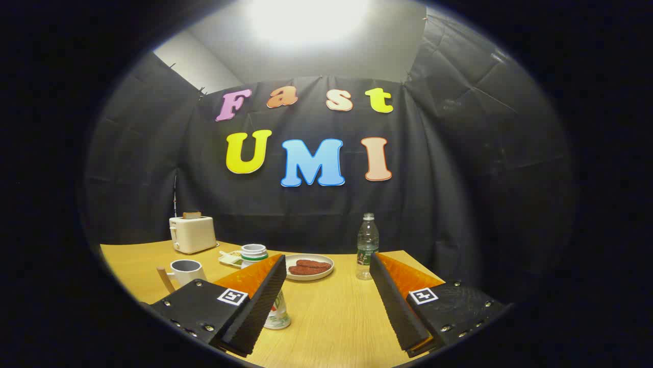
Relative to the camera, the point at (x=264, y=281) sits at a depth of 4 in.
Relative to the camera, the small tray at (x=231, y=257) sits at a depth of 20 in.
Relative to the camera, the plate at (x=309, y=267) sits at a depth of 18 in.
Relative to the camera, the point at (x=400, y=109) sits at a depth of 33 in.
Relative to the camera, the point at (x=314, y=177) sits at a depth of 34 in.
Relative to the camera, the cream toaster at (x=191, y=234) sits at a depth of 19 in.
